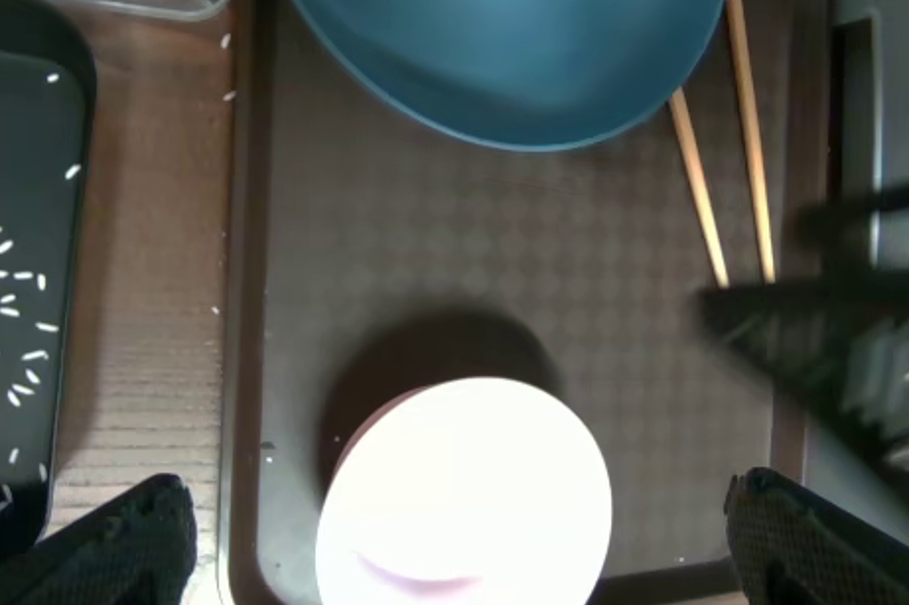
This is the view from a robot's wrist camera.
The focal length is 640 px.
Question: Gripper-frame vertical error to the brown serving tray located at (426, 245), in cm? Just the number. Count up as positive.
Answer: -3.9

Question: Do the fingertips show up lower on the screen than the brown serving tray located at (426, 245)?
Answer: yes

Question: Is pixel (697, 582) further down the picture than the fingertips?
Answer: yes

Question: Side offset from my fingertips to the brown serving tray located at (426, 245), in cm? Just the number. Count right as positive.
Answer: -1.3

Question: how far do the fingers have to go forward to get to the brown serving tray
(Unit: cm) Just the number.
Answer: 18.9

